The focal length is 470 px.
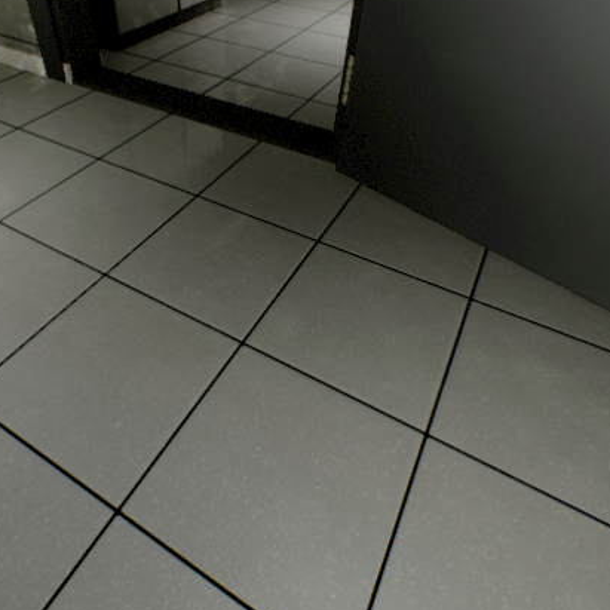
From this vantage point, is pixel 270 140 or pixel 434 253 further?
pixel 270 140

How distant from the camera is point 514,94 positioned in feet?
4.32

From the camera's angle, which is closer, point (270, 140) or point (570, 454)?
point (570, 454)

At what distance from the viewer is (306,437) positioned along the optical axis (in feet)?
3.79

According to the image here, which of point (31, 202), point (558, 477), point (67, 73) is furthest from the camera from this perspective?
point (67, 73)

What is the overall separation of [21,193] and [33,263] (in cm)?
42

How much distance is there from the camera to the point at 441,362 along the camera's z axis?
135 cm

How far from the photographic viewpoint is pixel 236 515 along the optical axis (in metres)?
1.02

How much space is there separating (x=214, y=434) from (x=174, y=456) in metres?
0.10

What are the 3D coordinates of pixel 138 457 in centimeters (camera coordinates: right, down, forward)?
(-38, 34, 107)

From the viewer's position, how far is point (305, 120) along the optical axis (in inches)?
86.9

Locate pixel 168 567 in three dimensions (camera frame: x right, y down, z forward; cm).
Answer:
(-27, 49, 94)

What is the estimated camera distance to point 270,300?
1.42 meters

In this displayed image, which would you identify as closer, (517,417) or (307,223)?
(517,417)

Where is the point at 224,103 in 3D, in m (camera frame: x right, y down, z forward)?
(-0.40, -1.00, 2.21)

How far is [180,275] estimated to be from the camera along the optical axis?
4.75 ft

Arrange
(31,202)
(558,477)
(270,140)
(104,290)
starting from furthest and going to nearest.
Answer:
(270,140)
(31,202)
(104,290)
(558,477)

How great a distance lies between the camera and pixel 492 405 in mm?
1279

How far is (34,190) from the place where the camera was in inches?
65.0

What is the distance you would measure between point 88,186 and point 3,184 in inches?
13.0

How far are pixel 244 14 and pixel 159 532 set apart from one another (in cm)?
348

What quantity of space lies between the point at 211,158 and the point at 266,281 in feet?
2.47

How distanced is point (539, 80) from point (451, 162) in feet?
1.11
